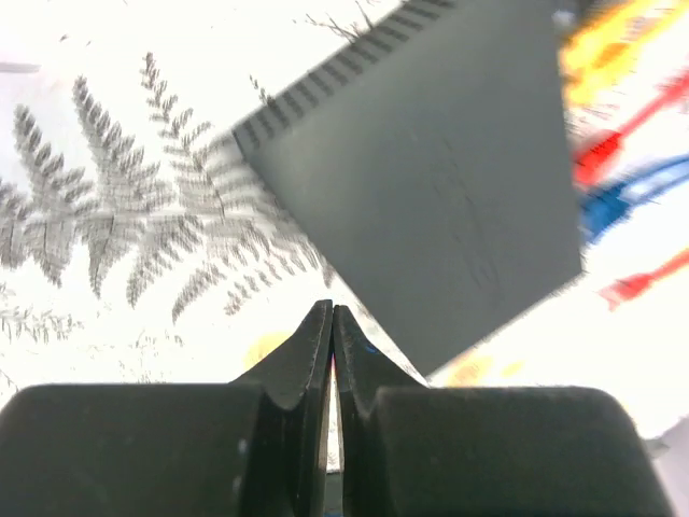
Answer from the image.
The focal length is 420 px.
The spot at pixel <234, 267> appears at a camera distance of 169 mm.
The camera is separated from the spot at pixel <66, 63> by 110 mm.
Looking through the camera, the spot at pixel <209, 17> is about 115 mm away.
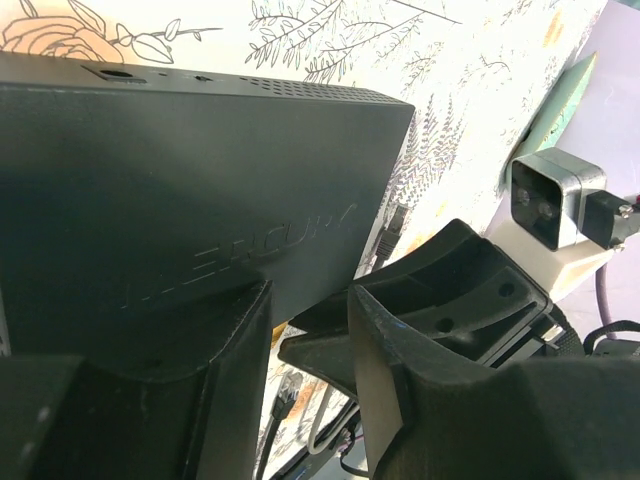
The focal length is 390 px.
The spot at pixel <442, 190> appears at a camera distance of 361 mm.
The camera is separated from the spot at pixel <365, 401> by 98 mm.
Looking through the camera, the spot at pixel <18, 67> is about 69 mm away.
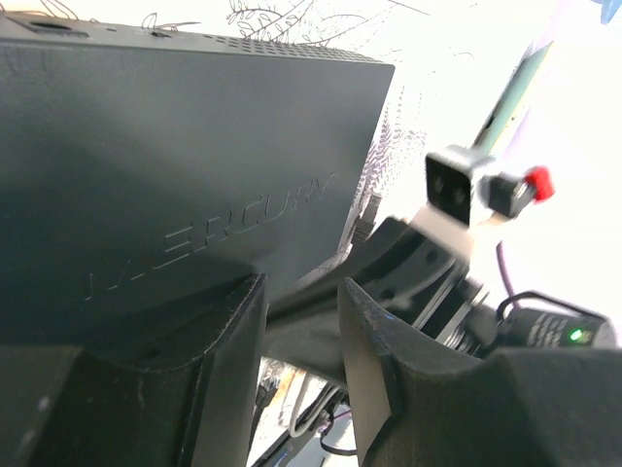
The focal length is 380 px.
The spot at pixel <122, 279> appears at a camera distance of 95 mm.
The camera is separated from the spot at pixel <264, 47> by 113 mm.
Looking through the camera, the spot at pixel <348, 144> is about 162 mm away.
